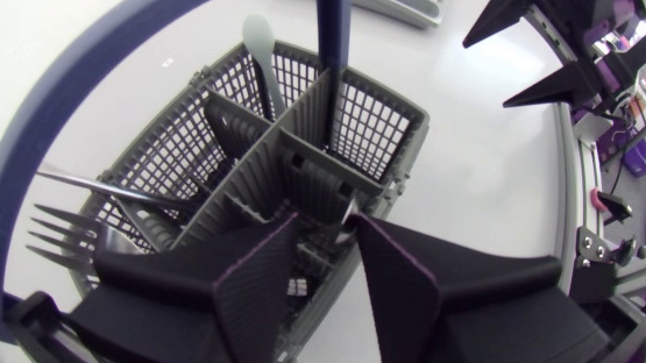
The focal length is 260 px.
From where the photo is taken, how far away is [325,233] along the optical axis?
9.10 inches

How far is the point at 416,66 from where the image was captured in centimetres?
33.9

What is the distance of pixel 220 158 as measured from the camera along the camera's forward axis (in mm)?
229

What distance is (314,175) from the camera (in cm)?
16.7

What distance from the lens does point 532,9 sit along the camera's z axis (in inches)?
5.76

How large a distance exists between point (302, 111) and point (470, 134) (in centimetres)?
23.8

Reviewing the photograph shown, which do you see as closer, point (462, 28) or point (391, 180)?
point (391, 180)

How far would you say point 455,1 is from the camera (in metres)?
0.46

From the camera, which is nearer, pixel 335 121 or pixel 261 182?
pixel 261 182

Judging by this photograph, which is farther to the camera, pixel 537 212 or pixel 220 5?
pixel 220 5

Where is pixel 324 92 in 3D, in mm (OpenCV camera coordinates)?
(1, -61, 175)

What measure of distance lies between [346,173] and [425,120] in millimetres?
58

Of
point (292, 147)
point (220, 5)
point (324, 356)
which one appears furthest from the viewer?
point (220, 5)

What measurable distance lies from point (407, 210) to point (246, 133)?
16.9cm

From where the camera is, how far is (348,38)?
0.15 m

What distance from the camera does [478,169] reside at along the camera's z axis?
0.27 m

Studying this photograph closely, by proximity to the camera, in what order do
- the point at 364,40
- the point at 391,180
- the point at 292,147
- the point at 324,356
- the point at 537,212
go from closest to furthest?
the point at 391,180, the point at 292,147, the point at 324,356, the point at 537,212, the point at 364,40

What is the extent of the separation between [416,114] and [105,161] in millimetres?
357

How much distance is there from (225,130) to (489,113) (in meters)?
0.34

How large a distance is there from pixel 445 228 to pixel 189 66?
393 millimetres

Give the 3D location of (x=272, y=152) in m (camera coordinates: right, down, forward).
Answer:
(-0.032, -0.018, 0.167)

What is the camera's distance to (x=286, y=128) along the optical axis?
6.45 inches

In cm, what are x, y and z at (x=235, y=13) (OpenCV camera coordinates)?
(-16.0, -29.7, 38.4)
